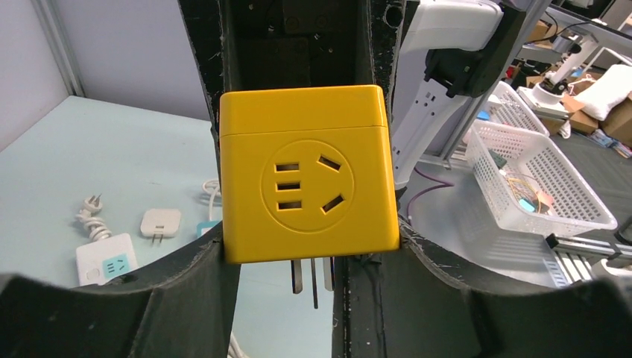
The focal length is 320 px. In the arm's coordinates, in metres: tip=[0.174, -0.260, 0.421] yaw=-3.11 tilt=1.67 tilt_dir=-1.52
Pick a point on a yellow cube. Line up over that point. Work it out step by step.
Yellow cube: pixel (308, 189)
Where the gripper would land: (314, 220)
Offset right in the picture ≈ -0.009 m
Offset up in the picture ≈ -0.020 m, ignoring height (the point only appears above the landing spot because of the viewpoint)
Picture right, in the arm's axes = (cos(yaw), sin(yaw)) = (cos(-3.11), sin(-3.11)) = (-1.000, -0.032)
Picture up, in the arm's axes = (-sin(yaw), cos(yaw)) = (0.032, -1.000)
Move = offset right * picture right + offset up * picture up = -0.009 * (-1.000, -0.032) + (-0.020) * (0.032, -1.000) = (0.008, 0.020) m
Goal = tip + move = (0.174, -0.260) + (0.008, 0.020) = (0.182, -0.240) m
Distance to move = sqrt(0.008^2 + 0.020^2) = 0.022 m
Lined up already (within 0.02 m)? 0.022 >= 0.02, so no
